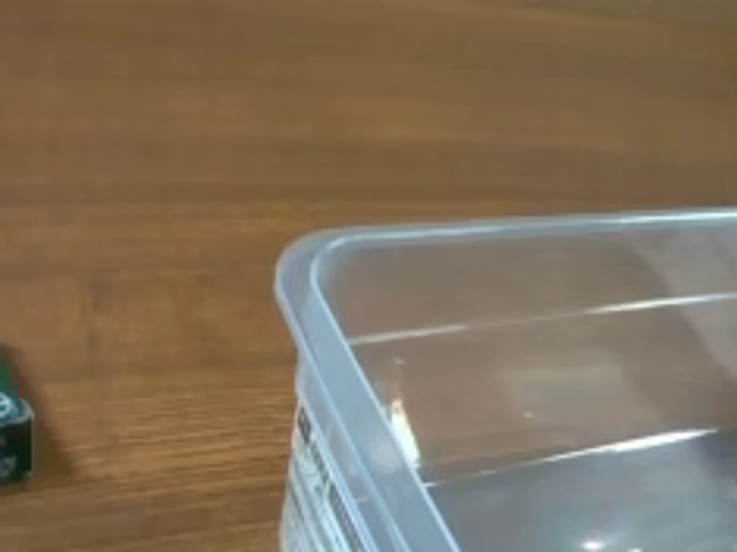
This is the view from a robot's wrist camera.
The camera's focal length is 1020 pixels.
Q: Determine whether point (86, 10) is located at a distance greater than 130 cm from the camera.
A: No.
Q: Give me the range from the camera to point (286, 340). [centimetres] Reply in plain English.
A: About 37.2 cm.
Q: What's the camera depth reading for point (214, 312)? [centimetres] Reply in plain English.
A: Roughly 37.7 cm from the viewpoint.
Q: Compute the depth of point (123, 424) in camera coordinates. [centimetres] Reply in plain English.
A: Approximately 32.5 cm.
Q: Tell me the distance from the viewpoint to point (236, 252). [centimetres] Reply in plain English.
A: Approximately 41.0 cm.
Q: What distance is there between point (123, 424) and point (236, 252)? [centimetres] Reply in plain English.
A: Roughly 10.4 cm in a straight line.
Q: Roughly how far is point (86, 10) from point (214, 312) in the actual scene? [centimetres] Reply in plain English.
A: Roughly 23.9 cm.
